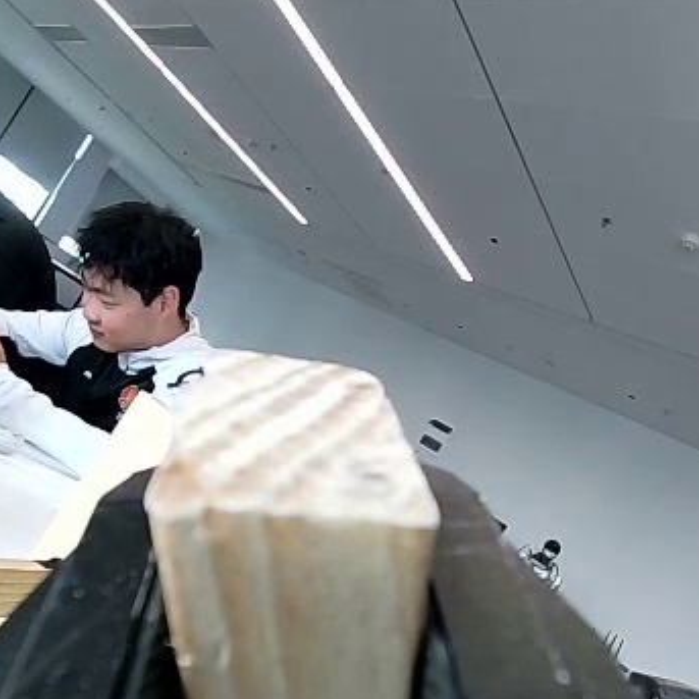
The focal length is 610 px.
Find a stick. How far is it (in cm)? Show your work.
Location: (288, 500)
Edge pixels: (168, 613), (422, 613)
Size in pixels = 422 - 168 = 254 px
Actual size ≈ 2.5 cm
Depth = focal length × actual size / size in pixels = 610 × 2.5 / 254 = 6.0 cm
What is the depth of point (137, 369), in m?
1.15
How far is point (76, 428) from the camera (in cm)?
92.7
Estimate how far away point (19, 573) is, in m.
0.27
